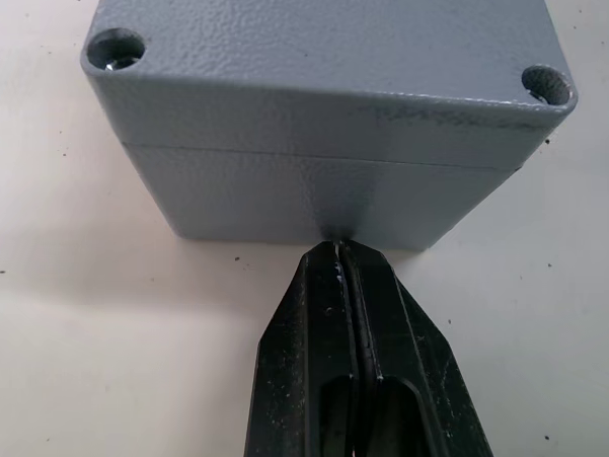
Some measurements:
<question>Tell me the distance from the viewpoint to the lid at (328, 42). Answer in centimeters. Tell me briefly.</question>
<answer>Looks like 5.8 cm.</answer>
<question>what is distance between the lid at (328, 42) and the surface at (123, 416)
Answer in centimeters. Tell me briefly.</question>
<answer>About 8.9 cm.</answer>
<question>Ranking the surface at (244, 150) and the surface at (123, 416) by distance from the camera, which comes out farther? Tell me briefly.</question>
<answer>The surface at (123, 416) lies farther out.</answer>
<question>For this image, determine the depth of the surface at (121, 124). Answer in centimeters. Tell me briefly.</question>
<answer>6.0 cm from the camera.</answer>
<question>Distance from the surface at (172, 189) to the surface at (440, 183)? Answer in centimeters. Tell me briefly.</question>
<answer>approx 4.9 cm</answer>
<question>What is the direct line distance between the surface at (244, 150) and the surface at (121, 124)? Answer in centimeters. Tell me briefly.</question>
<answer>Roughly 1.9 cm.</answer>
